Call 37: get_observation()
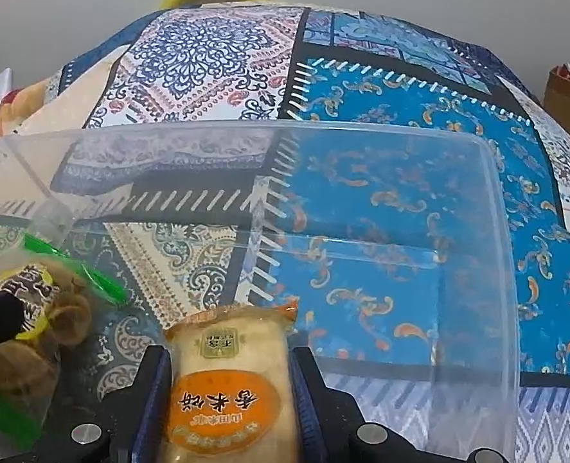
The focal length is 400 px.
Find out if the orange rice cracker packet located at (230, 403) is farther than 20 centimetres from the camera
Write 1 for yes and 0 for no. 0
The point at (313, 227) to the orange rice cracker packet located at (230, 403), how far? 13.2 centimetres
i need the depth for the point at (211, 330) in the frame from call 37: 11.1 centimetres
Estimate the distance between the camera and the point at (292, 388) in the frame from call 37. 9.9 centimetres
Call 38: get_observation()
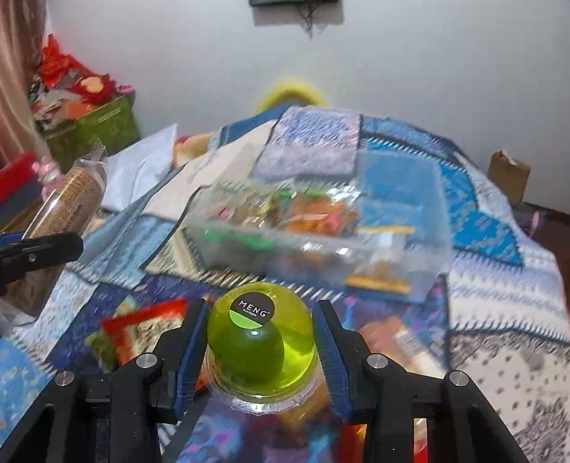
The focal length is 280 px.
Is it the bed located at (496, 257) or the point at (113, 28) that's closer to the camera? The bed located at (496, 257)
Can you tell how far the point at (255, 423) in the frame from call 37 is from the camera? 8.8 centimetres
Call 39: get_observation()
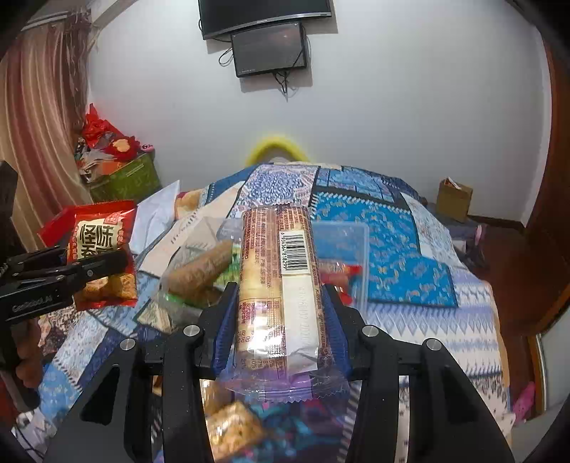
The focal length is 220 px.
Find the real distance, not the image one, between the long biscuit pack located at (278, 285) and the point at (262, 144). 131.5 centimetres
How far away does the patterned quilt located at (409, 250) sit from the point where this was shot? 34.5 centimetres
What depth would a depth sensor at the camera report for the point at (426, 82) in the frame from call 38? 106.7 centimetres
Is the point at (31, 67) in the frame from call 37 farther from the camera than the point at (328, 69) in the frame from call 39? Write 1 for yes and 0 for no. 1
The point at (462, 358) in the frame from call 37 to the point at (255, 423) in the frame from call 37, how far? 11.3 centimetres
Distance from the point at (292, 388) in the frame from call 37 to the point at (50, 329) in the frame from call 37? 11.4 centimetres
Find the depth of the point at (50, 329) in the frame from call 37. 14.7 centimetres
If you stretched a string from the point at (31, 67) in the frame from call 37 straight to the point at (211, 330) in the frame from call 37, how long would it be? 158.2 centimetres
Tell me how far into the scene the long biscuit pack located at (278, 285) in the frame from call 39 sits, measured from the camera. 10.2 centimetres
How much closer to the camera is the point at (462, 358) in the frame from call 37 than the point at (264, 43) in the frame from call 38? 97.4 centimetres
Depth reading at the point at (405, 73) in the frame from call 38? 107.3 centimetres
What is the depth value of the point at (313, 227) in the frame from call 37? 21.3 centimetres
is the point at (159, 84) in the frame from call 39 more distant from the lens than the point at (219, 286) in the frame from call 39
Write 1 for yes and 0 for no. 1
